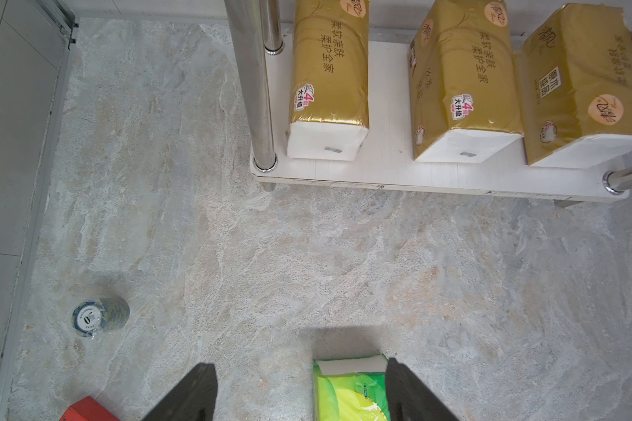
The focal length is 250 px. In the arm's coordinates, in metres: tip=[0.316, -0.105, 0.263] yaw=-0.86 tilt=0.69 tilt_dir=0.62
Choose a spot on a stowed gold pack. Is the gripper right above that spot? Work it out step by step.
Stowed gold pack: pixel (328, 99)
Going straight down, the gripper lands at: (289, 312)
Offset right in the image ≈ 0.034 m
Offset up in the image ≈ 0.196 m
Image right, in the arm's axes = (cos(yaw), sin(yaw)) = (cos(-0.86), sin(-0.86)) = (0.652, -0.758)
Image up, in the arm's axes = (-sin(yaw), cos(yaw)) = (0.758, 0.652)
Move = offset right * image right + offset up * image up = 0.034 * (0.652, -0.758) + 0.196 * (0.758, 0.652) = (0.171, 0.102) m
Goal = tip + move = (0.316, -0.105) + (0.171, 0.102) = (0.487, -0.003) m
Distance to move = sqrt(0.171^2 + 0.102^2) = 0.199 m
Lined up (within 0.02 m)? 0.199 >= 0.02, so no
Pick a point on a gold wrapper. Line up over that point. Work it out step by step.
Gold wrapper: pixel (463, 95)
Going straight down, the gripper lands at: (289, 312)
Offset right in the image ≈ 0.170 m
Offset up in the image ≈ 0.206 m
Image right, in the arm's axes = (cos(yaw), sin(yaw)) = (cos(-0.86), sin(-0.86)) = (0.652, -0.758)
Image up, in the arm's axes = (-sin(yaw), cos(yaw)) = (0.758, 0.652)
Move = offset right * image right + offset up * image up = 0.170 * (0.652, -0.758) + 0.206 * (0.758, 0.652) = (0.267, 0.005) m
Goal = tip + move = (0.316, -0.105) + (0.267, 0.005) = (0.583, -0.100) m
Distance to move = sqrt(0.267^2 + 0.005^2) = 0.267 m
Lined up before the move (within 0.02 m)? 0.267 >= 0.02, so no
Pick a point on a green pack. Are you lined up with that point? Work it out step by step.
Green pack: pixel (351, 399)
Going straight down, the gripper lands at: (289, 312)
Offset right in the image ≈ 0.065 m
Offset up in the image ≈ -0.077 m
Image right, in the arm's axes = (cos(yaw), sin(yaw)) = (cos(-0.86), sin(-0.86)) = (0.652, -0.758)
Image up, in the arm's axes = (-sin(yaw), cos(yaw)) = (0.758, 0.652)
Move = offset right * image right + offset up * image up = 0.065 * (0.652, -0.758) + (-0.077) * (0.758, 0.652) = (-0.016, -0.099) m
Goal = tip + move = (0.316, -0.105) + (-0.016, -0.099) = (0.300, -0.204) m
Distance to move = sqrt((-0.016)^2 + (-0.099)^2) = 0.100 m
Lined up (within 0.02 m)? 0.100 >= 0.02, so no
